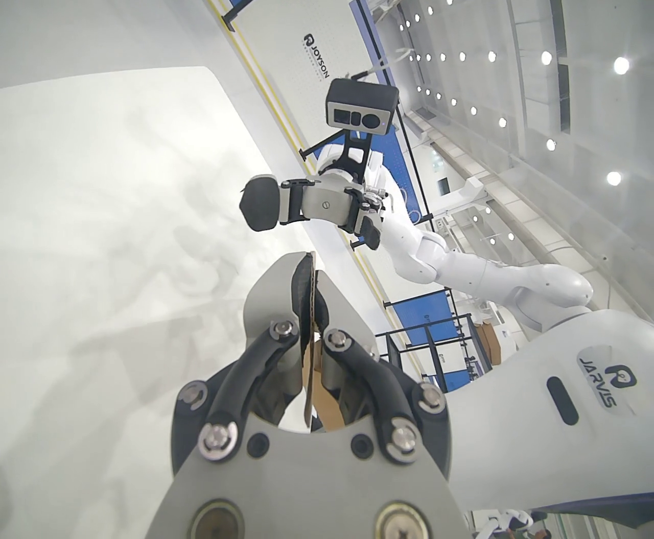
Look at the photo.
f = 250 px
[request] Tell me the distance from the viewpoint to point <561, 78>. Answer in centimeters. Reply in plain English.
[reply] Seen from the camera, point <561, 78> lies at a depth of 301.3 centimeters.
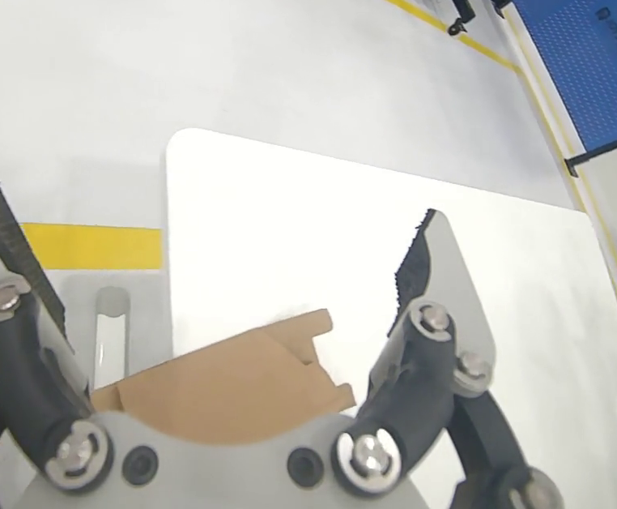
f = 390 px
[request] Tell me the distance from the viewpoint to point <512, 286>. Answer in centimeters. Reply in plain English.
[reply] Seen from the camera, point <512, 286> lies at a depth of 62.2 centimeters.
